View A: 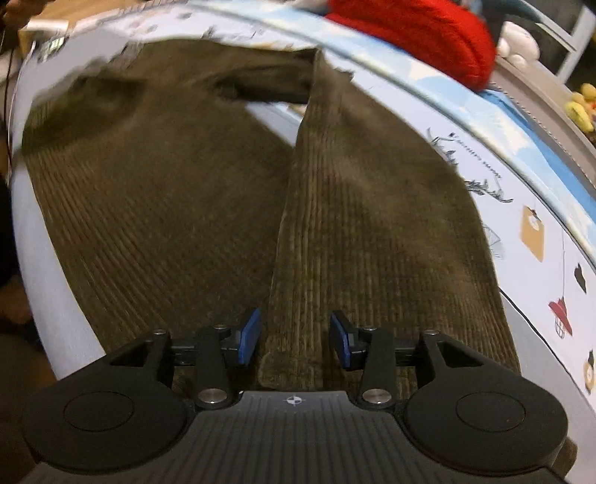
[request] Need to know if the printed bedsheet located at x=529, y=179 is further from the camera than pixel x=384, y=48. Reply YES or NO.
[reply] NO
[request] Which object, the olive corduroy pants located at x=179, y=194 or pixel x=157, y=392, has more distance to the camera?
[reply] the olive corduroy pants located at x=179, y=194
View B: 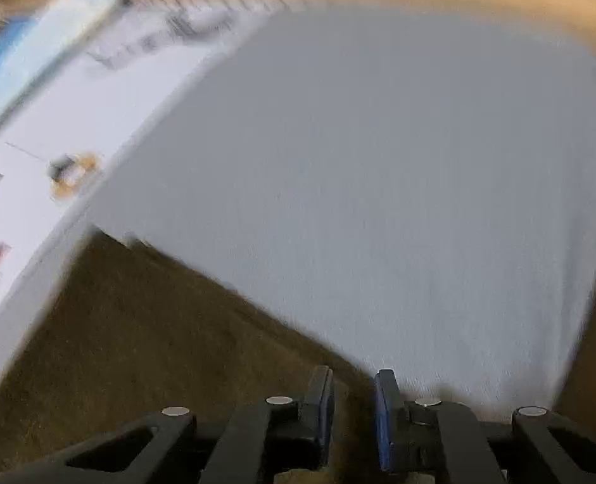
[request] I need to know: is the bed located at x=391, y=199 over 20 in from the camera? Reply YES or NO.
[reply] NO
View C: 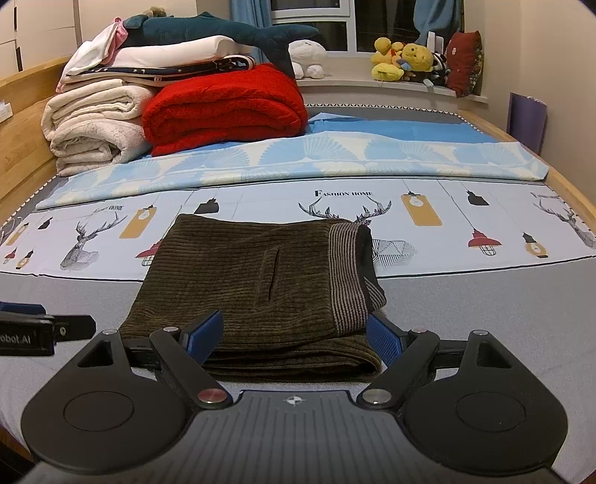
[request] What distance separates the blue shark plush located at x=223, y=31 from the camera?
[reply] 30.5 in
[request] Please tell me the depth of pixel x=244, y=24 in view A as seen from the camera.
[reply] 23.1 in
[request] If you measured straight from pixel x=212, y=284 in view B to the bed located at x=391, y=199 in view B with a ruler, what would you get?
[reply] 4.7 in
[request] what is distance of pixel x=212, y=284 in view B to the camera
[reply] 11.0 in
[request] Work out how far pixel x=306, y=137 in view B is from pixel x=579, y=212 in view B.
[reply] 7.6 in
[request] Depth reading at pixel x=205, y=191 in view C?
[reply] 25.3 in
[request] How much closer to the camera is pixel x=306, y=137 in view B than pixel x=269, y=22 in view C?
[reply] 43.4 in
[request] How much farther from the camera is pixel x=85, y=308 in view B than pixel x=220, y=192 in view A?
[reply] 2.0 in
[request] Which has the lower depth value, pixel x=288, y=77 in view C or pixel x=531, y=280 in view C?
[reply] pixel x=531, y=280 in view C
